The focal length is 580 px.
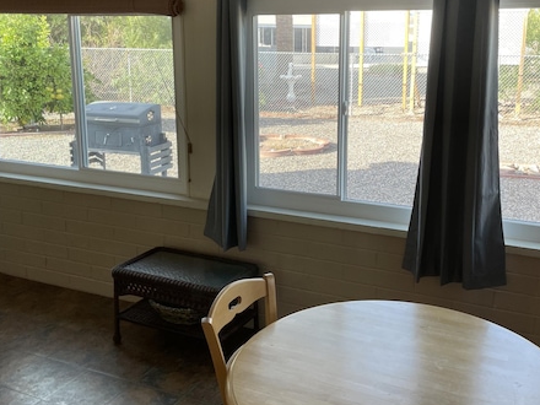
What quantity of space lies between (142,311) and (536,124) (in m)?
2.40

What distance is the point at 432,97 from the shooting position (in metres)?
2.71

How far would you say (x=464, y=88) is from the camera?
106 inches

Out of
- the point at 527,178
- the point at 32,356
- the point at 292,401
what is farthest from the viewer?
the point at 32,356

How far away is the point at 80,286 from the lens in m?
4.17

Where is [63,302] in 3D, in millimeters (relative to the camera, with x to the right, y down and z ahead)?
(-1361, 655, 3993)

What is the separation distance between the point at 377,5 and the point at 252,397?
6.74 ft

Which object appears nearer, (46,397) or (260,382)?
(260,382)

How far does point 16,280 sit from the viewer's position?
14.3ft

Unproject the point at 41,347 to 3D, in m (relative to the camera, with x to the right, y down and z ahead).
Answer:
(-1.28, 0.81, 3.42)

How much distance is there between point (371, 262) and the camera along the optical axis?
124 inches

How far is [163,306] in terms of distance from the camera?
331 cm

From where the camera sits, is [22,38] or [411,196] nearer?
[411,196]

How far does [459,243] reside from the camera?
2.83 metres

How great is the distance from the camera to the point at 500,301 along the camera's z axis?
288cm

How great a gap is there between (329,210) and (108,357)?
57.3 inches

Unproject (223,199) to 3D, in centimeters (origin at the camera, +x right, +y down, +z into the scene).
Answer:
(-26, -2, 332)

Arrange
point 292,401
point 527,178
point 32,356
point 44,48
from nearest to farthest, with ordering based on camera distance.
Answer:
point 292,401 < point 527,178 < point 32,356 < point 44,48

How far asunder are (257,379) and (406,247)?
141 centimetres

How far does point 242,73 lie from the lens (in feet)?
10.4

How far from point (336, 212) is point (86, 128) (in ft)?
6.08

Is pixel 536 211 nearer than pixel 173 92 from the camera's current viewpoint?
Yes

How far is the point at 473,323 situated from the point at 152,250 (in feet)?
7.11
